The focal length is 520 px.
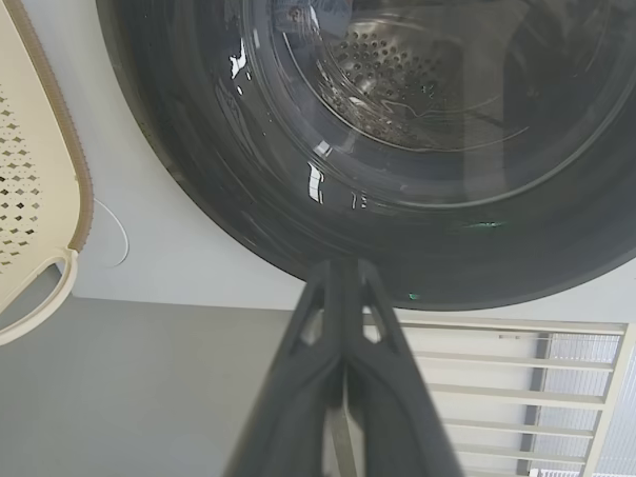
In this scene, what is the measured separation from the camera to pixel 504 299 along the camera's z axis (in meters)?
0.417

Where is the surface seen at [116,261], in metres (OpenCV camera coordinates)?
(-0.210, 0.024, 0.561)

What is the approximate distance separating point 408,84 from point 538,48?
0.326 feet

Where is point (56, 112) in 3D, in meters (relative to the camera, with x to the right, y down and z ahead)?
(-0.219, -0.106, 0.437)

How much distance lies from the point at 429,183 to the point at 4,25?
0.353 m

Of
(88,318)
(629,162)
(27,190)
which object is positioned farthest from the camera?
(88,318)

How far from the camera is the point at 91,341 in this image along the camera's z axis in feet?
2.229

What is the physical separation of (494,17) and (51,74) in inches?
13.88

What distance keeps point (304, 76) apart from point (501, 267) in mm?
222

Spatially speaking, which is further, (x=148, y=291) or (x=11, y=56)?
(x=148, y=291)

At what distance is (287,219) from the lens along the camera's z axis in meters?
0.425

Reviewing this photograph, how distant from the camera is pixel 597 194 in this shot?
36.9 centimetres

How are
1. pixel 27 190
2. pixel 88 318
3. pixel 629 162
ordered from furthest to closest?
1. pixel 88 318
2. pixel 27 190
3. pixel 629 162

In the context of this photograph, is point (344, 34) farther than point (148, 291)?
No

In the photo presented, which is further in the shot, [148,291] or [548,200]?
[148,291]

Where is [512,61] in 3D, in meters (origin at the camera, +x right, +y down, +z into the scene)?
(0.143, -0.129, 0.357)

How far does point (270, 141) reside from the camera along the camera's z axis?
0.405m

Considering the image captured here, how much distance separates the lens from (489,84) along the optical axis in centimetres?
37.2

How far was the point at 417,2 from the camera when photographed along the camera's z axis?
0.356m

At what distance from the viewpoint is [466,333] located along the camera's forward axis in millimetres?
603

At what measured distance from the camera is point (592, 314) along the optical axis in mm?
474

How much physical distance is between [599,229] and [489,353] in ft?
0.927

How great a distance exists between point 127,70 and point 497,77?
10.73 inches
